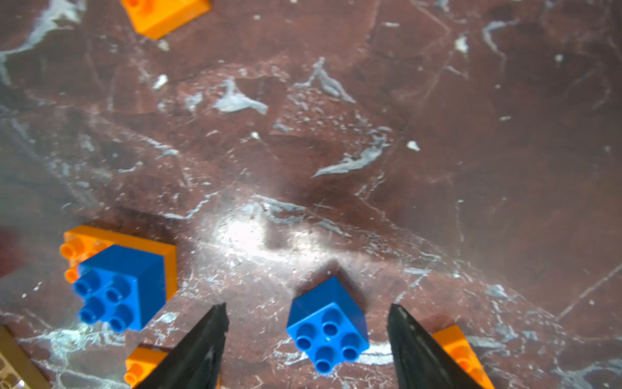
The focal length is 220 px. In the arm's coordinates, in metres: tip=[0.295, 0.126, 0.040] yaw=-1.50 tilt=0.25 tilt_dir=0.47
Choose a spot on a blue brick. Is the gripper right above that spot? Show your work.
Blue brick: at (327, 324)
Going straight down, the gripper lands at: (312, 271)
Offset right in the image ~ 0.009 m
Offset up in the image ~ -0.016 m
Image right, in the arm's axes = (cos(yaw), sin(yaw)) = (cos(-1.50), sin(-1.50)) = (0.071, -0.997)
Image up, in the arm's axes = (-sin(yaw), cos(yaw)) = (0.997, 0.071)
Move = offset right * image right + offset up * image up = 0.009 * (0.071, -0.997) + (-0.016) * (0.997, 0.071) = (-0.015, -0.010) m
Goal = tip + move = (0.295, 0.126) + (-0.015, -0.010) = (0.280, 0.116) m
Length of the move = sqrt((-0.015)**2 + (-0.010)**2) = 0.018 m
Lined up (within 0.02 m)? 0.018 < 0.02, so yes
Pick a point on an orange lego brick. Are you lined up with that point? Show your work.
Orange lego brick: at (450, 338)
Going straight down, the gripper lands at: (312, 271)
Offset right in the image ~ 0.076 m
Offset up in the image ~ -0.029 m
Image right, in the arm's axes = (cos(yaw), sin(yaw)) = (cos(-1.50), sin(-1.50)) = (0.071, -0.997)
Image up, in the arm's axes = (-sin(yaw), cos(yaw)) = (0.997, 0.071)
Move = offset right * image right + offset up * image up = 0.076 * (0.071, -0.997) + (-0.029) * (0.997, 0.071) = (-0.024, -0.078) m
Goal = tip + move = (0.295, 0.126) + (-0.024, -0.078) = (0.271, 0.048) m
Length of the move = sqrt((-0.024)**2 + (-0.078)**2) = 0.082 m
Lined up (within 0.02 m)? 0.082 >= 0.02, so no
